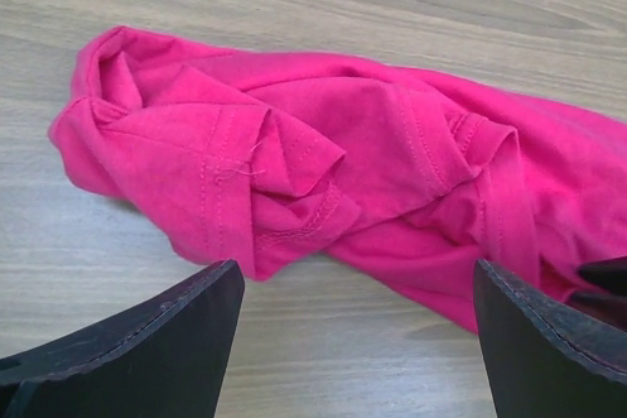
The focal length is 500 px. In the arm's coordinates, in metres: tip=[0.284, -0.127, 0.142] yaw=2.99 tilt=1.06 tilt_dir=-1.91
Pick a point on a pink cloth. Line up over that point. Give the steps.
Pink cloth: at (266, 159)
Going straight down, the gripper lands at: (292, 279)
Gap right in the picture ~ -0.020 m
Gap up in the picture ~ 0.056 m
Picture right, in the arm's axes = (cos(yaw), sin(yaw)) = (cos(2.99), sin(2.99)) = (-0.989, 0.151)
Picture up, in the arm's axes = (-sin(yaw), cos(yaw)) = (-0.151, -0.989)
Move = gap right * picture right + gap up * picture up = -0.020 * (-0.989, 0.151) + 0.056 * (-0.151, -0.989) = (0.011, -0.058) m
Goal = tip + move = (0.284, -0.127) + (0.011, -0.058) = (0.295, -0.185) m
Distance to move = sqrt(0.011**2 + (-0.058)**2) = 0.059 m
Lined up before moving (within 0.02 m)? 0.059 >= 0.02, so no
